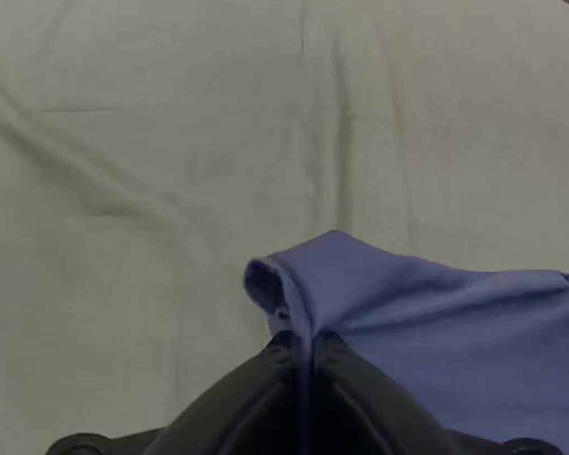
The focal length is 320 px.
Given 0.4 m, is the spot at pixel <96, 206> nearer the camera than that? (Y/N) Y
In this photo, does the spot at pixel <511, 320> lie less than 0.076 m from the point the shot was taken from? (Y/N) N
The spot at pixel <43, 83> — depth? Roughly is fine. 0.23 m
What's the camera's distance to the spot at pixel <159, 183>? Roughly is fine. 0.20 m
Distance of the spot at pixel <358, 102> from the lens? Roughly is fine. 0.24 m
Based on this photo, what's the distance between the spot at pixel <377, 355> and the spot at pixel <159, 244>? Roughly is fine. 0.14 m
